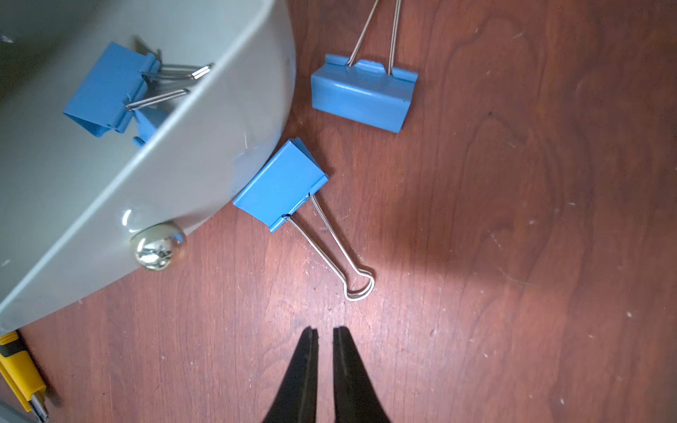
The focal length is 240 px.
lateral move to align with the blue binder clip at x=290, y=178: Left by 2.3 cm.
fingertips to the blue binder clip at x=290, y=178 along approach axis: 6.9 cm.
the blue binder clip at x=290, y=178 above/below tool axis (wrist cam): Up by 4.0 cm.
